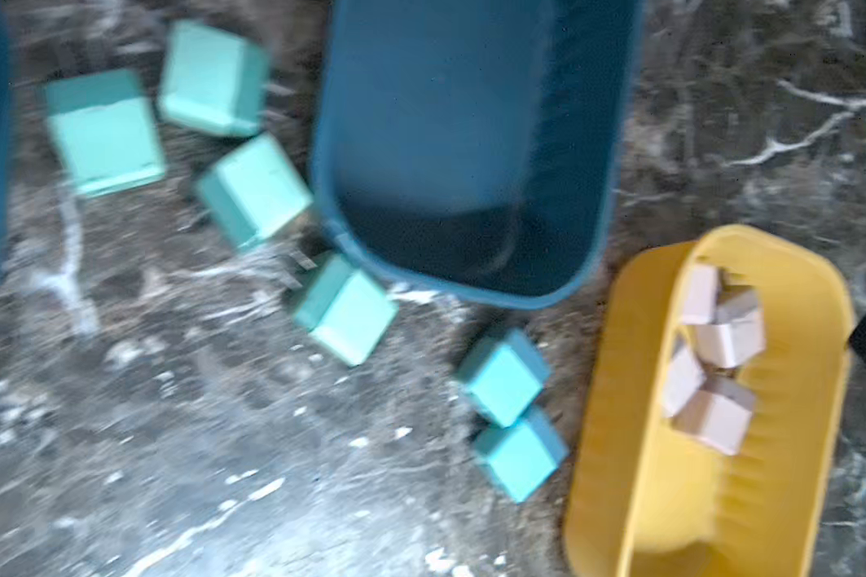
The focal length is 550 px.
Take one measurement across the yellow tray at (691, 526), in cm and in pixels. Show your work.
Actual size ≈ 16.6 cm
Edge pixels: (586, 414), (830, 465)
Size in the image = √((830 - 586)² + (465 - 414)²) = 249 px
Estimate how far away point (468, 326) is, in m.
0.344
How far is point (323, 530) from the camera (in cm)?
31.9
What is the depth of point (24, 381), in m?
0.262
